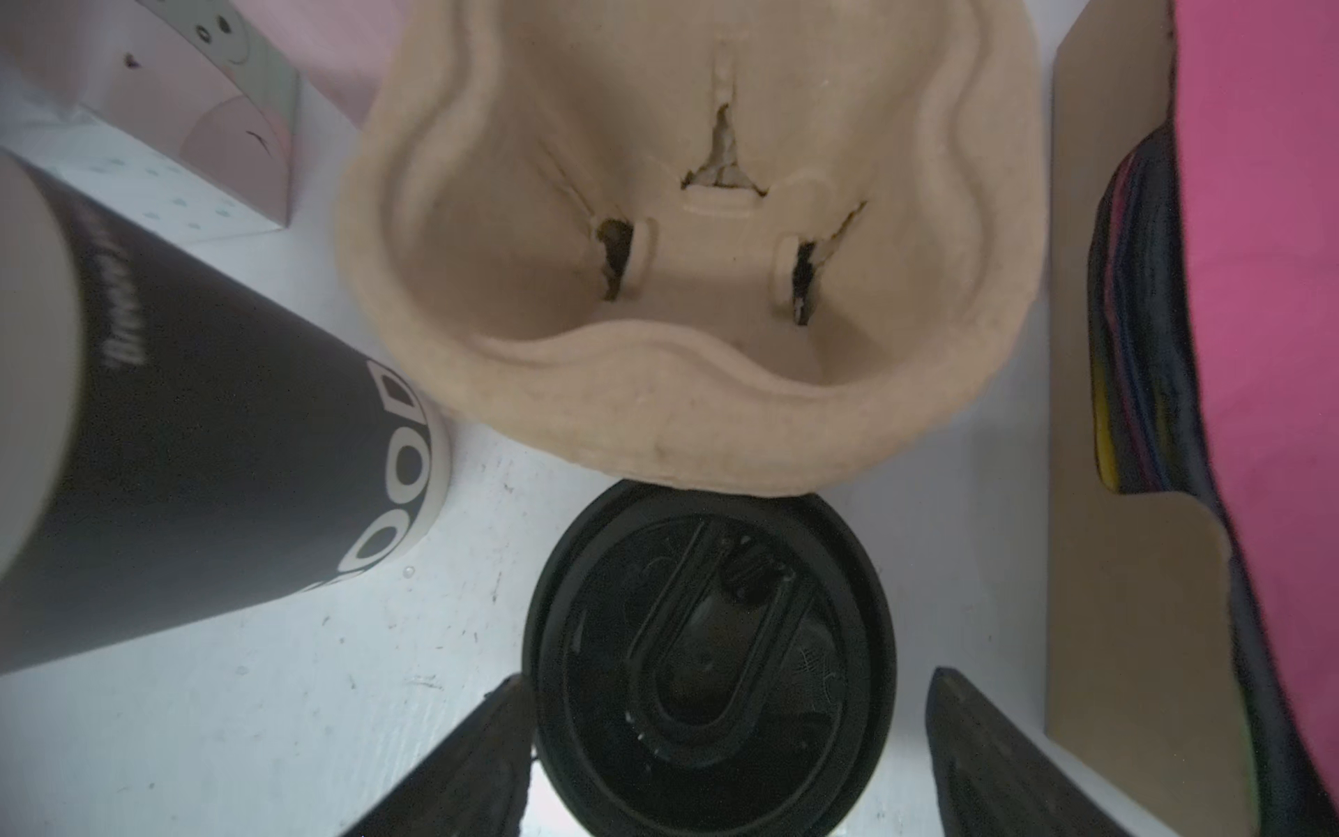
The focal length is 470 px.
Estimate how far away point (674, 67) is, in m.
0.101
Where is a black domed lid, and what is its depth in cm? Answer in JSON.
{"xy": [713, 653], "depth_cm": 11.0}
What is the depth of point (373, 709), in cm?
14.3
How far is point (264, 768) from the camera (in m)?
0.143
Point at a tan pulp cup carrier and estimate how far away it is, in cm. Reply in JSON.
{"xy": [689, 217], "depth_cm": 11.8}
